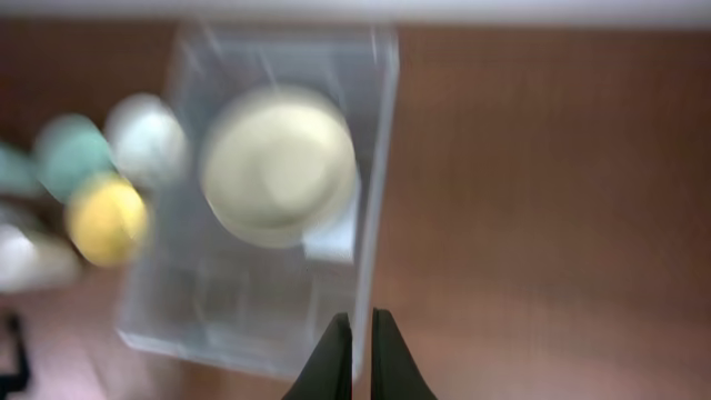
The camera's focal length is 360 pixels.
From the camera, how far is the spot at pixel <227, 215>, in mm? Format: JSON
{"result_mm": 477}

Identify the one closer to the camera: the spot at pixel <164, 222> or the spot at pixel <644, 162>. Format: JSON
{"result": "spot at pixel <644, 162>"}

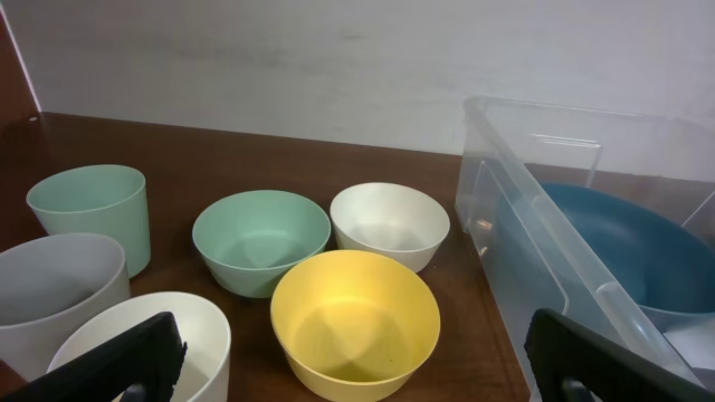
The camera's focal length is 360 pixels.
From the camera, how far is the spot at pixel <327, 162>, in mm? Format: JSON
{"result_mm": 552}

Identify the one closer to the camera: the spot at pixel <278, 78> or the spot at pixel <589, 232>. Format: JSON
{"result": "spot at pixel <589, 232>"}

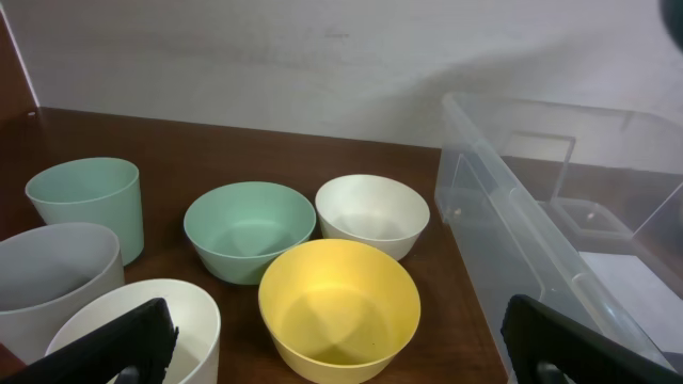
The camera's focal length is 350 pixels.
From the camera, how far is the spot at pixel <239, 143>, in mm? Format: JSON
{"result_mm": 565}

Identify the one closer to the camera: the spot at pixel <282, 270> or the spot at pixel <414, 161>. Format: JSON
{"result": "spot at pixel <282, 270>"}

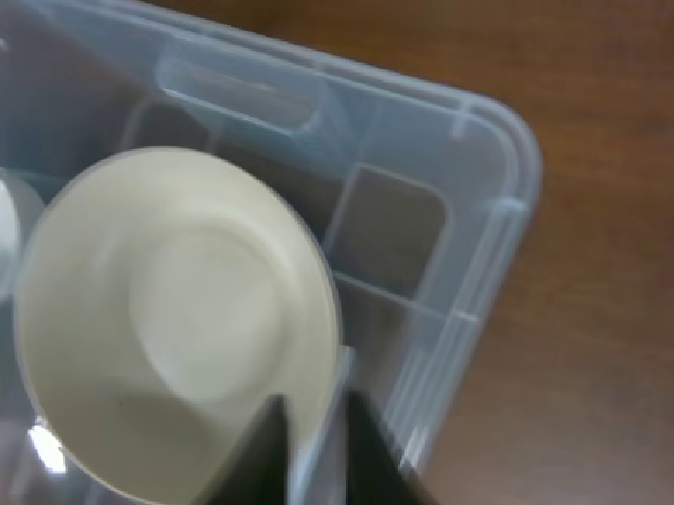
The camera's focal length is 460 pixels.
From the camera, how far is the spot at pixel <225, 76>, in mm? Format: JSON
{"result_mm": 208}

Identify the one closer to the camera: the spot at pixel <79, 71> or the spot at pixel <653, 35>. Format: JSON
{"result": "spot at pixel <653, 35>"}

